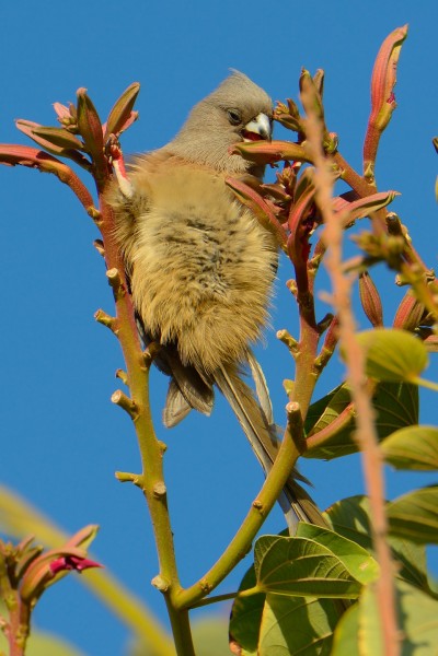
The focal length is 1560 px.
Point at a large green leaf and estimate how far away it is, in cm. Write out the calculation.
Location: (387, 418)
Edge pixels: (308, 435), (417, 396)
Apparent size = √((417 − 308)² + (435 − 396)²) = 116 px
Actual size ≈ 6.6 cm
Depth = focal length × actual size ÷ apparent size = 1560 × 6.6 ÷ 116 = 88.8 cm
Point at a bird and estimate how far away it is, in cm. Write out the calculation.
Location: (205, 267)
Edge pixels: (192, 109), (290, 523)
Apparent size = √((290 − 192)² + (523 − 109)²) = 425 px
Actual size ≈ 31.0 cm
Depth = focal length × actual size ÷ apparent size = 1560 × 31.0 ÷ 425 = 113.8 cm
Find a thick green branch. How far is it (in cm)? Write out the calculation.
Location: (251, 517)
Edge pixels: (189, 607), (299, 408)
Apparent size = √((299 − 189)² + (607 − 408)²) = 227 px
Actual size ≈ 12.0 cm
Depth = focal length × actual size ÷ apparent size = 1560 × 12.0 ÷ 227 = 82.5 cm
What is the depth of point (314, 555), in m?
0.82
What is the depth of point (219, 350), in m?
1.13
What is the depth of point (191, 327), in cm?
113.3
